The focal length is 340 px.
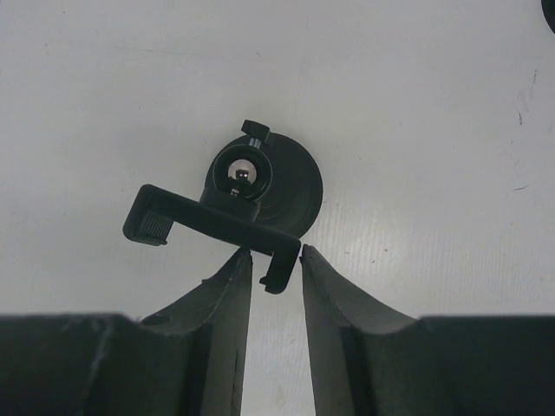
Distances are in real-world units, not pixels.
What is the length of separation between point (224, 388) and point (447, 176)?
31.7 centimetres

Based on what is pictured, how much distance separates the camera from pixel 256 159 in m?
0.158

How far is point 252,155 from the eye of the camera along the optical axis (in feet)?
0.517

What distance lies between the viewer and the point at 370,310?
7.7 centimetres

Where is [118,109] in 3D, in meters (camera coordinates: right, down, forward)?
(-0.157, -0.101, 0.329)

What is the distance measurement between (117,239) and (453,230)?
1.078ft

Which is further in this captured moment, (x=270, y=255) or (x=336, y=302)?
(x=270, y=255)

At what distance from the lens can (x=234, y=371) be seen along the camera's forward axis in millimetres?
90

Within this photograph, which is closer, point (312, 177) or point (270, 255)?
point (270, 255)

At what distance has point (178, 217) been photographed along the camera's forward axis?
0.141 m

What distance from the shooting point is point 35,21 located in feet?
1.077

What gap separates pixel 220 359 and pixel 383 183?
0.288 metres

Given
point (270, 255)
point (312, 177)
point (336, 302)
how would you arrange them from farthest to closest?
1. point (312, 177)
2. point (270, 255)
3. point (336, 302)

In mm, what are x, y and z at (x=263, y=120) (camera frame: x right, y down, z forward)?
(-15, -89, 328)

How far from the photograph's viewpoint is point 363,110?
328mm

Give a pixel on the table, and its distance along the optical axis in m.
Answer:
(416, 104), 0.327 m

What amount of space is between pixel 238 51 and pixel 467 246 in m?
0.293

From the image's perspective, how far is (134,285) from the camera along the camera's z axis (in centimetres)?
33.1
